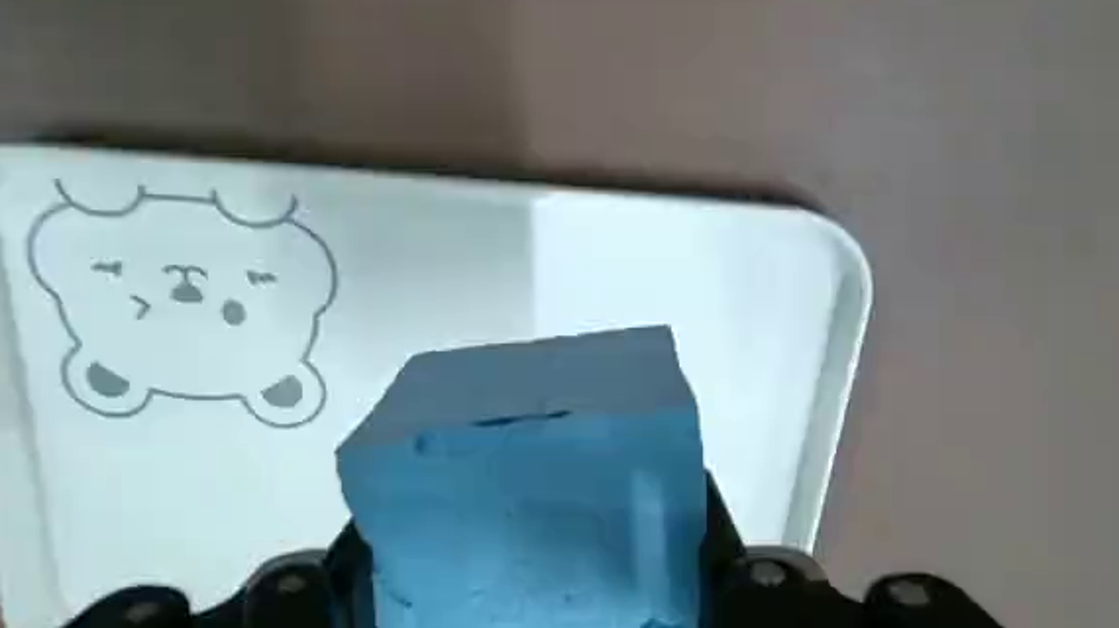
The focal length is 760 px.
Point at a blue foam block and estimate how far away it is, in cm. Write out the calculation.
Pixel: (525, 481)
Endpoints: (369, 543), (703, 506)
Size in pixels = √((703 − 369)² + (543 − 506)²) = 336 px
Actual size ≈ 5.4 cm
Distance = focal length × actual size ÷ size in pixels = 760 × 5.4 ÷ 336 = 12.2 cm
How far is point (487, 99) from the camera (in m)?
0.243
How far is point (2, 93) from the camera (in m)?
0.237
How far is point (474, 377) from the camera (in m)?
0.148
